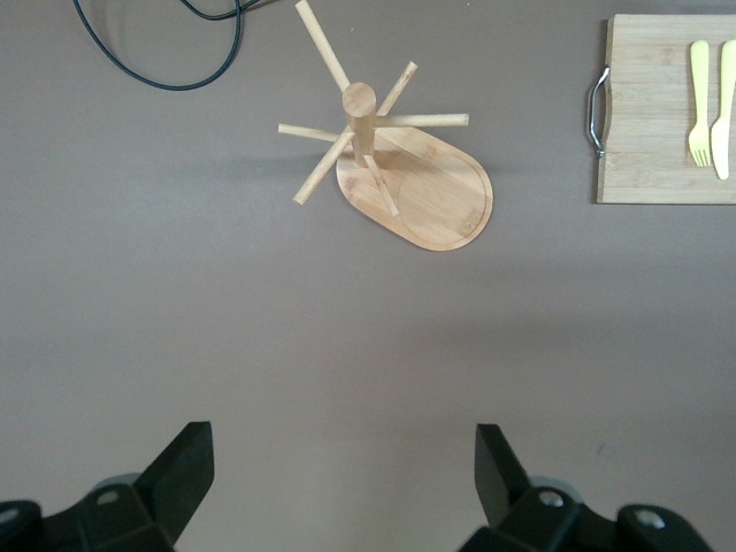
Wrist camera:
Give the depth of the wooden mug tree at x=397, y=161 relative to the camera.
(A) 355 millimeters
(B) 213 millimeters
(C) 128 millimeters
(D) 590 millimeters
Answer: D
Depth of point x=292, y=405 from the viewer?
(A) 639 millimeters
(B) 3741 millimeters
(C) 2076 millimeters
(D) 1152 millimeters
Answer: A
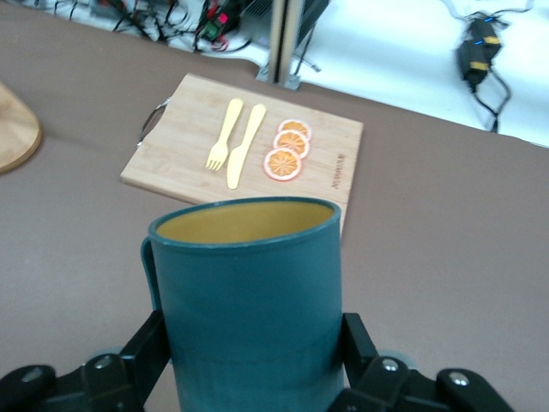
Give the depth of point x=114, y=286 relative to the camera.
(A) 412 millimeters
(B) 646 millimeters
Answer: A
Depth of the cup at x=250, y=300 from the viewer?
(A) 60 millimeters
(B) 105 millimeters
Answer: B
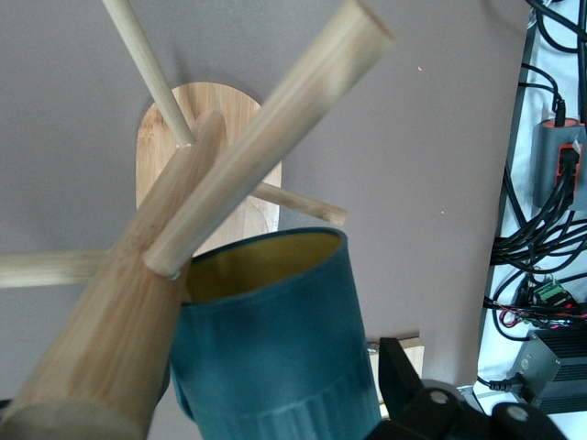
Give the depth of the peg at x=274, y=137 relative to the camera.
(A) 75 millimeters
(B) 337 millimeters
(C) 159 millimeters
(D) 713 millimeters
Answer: A
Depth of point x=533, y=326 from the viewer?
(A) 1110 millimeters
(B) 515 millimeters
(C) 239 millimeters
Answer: B
